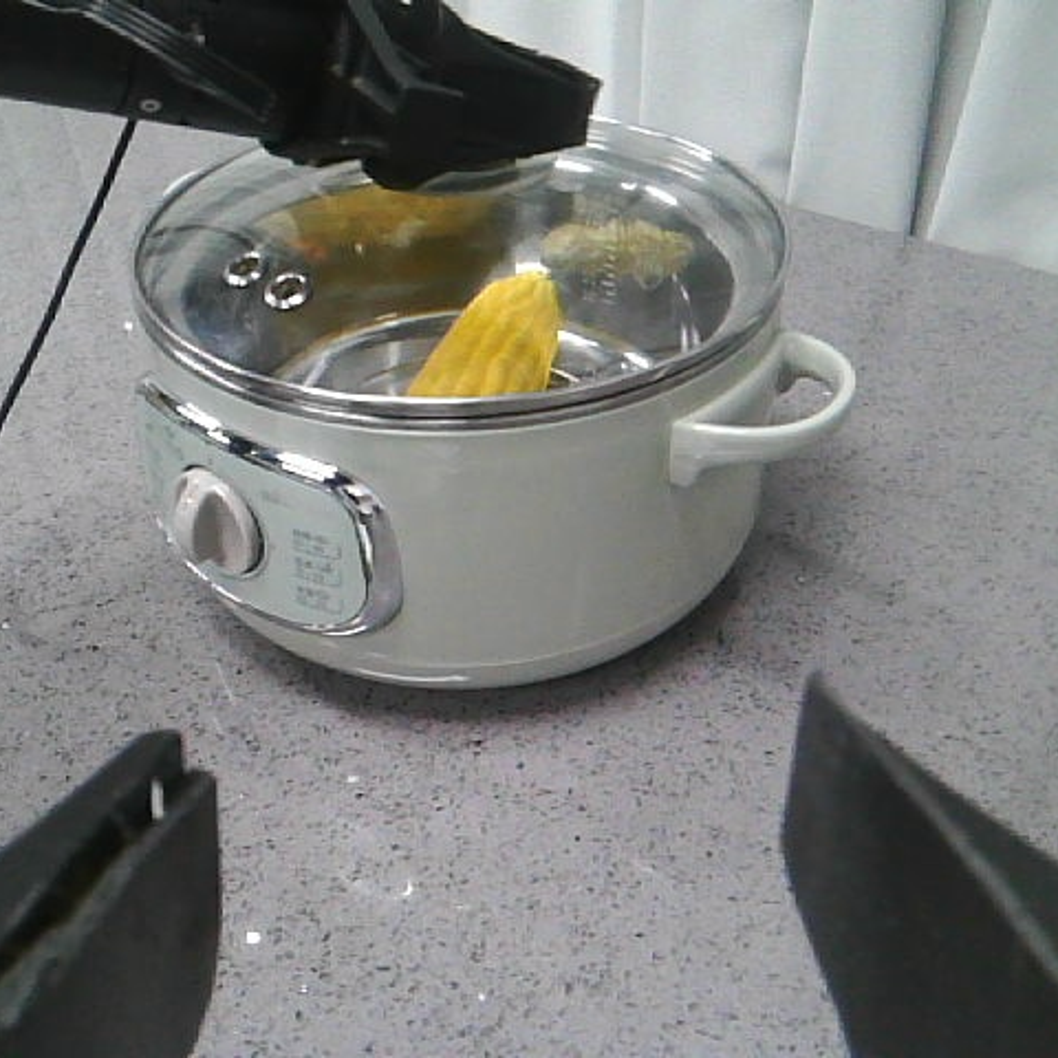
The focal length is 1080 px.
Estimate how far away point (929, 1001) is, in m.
0.084
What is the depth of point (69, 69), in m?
0.308
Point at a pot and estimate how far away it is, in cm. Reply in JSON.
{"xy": [459, 541], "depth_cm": 34.1}
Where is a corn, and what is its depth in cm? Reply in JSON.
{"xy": [497, 347], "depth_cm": 43.8}
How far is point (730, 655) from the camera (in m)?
0.426
